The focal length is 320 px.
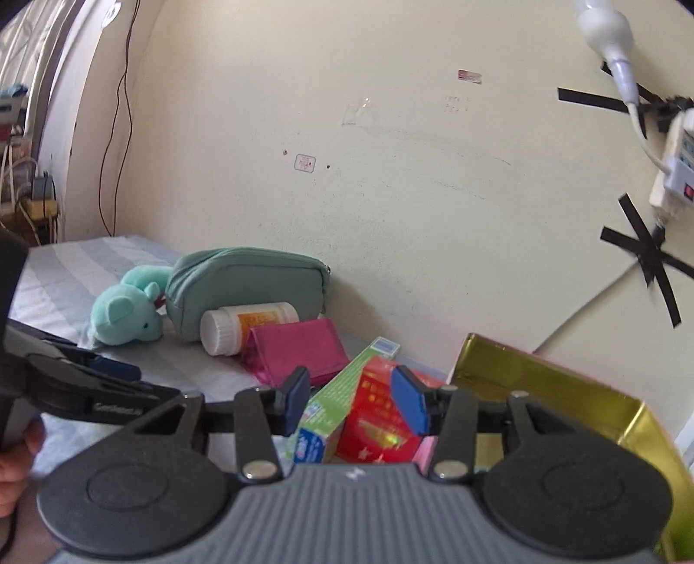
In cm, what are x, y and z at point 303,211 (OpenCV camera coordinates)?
(-7.1, -12.7, 44.0)

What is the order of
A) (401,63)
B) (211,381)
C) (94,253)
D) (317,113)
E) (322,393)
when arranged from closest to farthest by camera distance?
1. (322,393)
2. (211,381)
3. (401,63)
4. (317,113)
5. (94,253)

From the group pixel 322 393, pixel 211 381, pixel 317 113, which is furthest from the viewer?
pixel 317 113

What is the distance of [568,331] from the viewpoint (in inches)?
13.83

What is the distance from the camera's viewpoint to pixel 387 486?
53mm

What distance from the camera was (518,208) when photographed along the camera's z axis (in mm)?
342

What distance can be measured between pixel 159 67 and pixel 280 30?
13.08 inches

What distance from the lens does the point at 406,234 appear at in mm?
399

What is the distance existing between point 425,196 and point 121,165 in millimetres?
696

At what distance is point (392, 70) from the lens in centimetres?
34.6

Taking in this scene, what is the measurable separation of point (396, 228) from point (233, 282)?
209 mm

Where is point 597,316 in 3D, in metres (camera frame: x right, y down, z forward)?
(0.314, 0.019, 0.333)

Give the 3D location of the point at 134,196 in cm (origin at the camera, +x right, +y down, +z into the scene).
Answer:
(-48.7, -23.5, 57.4)

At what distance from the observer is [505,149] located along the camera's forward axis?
329 millimetres

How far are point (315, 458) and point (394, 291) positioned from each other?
0.265m

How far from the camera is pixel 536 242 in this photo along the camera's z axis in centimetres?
34.4

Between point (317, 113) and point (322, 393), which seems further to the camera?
point (317, 113)

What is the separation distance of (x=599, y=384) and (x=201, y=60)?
2.756ft

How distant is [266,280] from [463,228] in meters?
0.243

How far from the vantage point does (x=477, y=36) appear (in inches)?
11.58

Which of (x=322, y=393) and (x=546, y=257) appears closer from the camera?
(x=322, y=393)

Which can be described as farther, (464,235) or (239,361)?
(464,235)

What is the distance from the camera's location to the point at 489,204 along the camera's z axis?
0.354m
